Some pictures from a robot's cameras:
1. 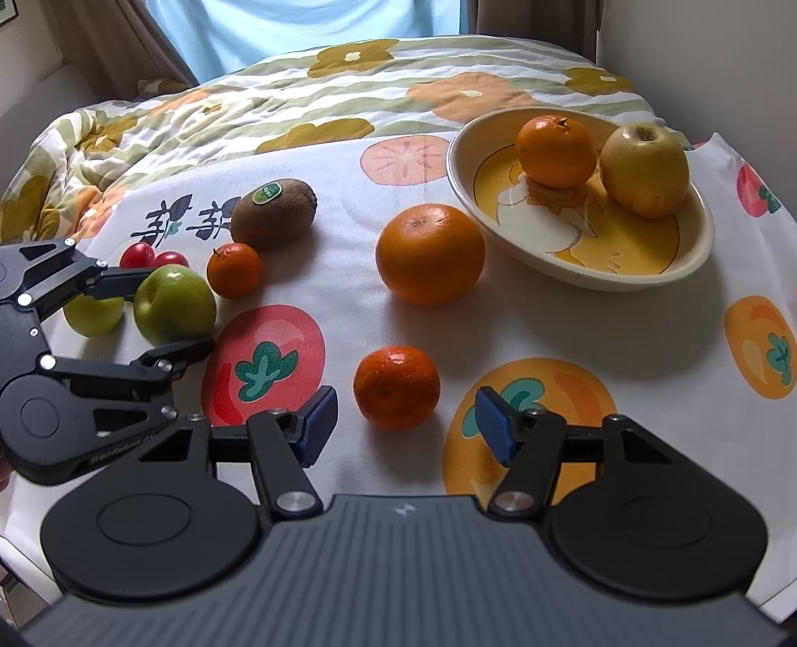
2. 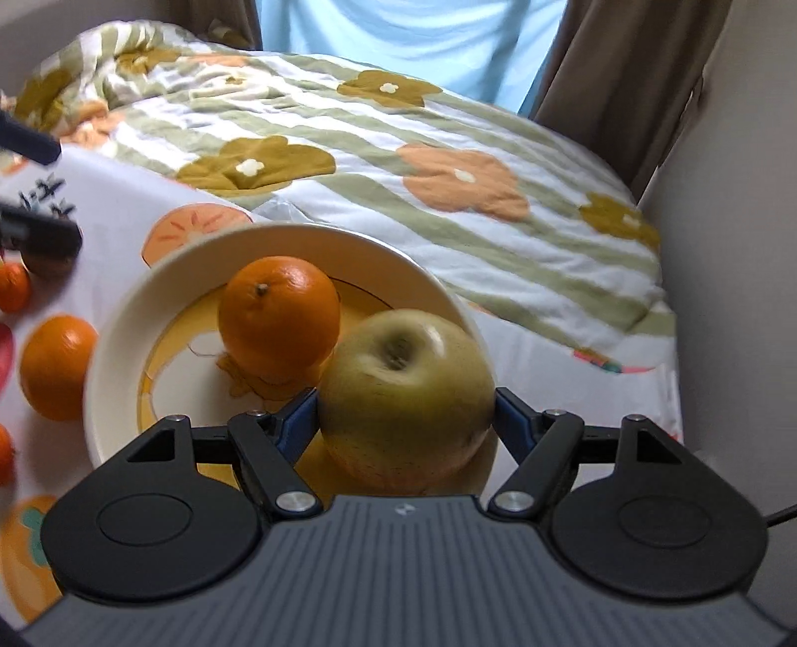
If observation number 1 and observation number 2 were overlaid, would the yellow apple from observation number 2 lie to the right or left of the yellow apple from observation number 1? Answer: left
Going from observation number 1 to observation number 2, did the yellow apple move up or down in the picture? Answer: down
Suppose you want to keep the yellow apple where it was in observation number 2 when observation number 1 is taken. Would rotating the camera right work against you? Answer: no
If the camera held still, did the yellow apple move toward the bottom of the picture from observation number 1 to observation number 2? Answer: yes
